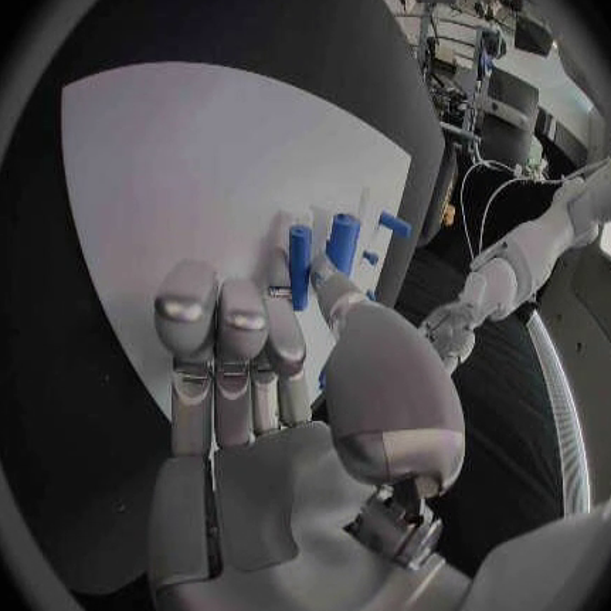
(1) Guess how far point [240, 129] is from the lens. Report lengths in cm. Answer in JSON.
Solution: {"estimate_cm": 8.0}
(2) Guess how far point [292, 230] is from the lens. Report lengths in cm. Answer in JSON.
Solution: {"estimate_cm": 12.0}
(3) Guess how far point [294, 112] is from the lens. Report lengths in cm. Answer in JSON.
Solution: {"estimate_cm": 9.5}
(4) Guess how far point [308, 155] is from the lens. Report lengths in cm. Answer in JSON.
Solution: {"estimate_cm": 11.8}
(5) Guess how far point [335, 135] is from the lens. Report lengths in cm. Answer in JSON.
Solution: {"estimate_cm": 12.7}
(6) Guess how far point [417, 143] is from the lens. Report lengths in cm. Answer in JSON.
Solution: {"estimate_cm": 26.8}
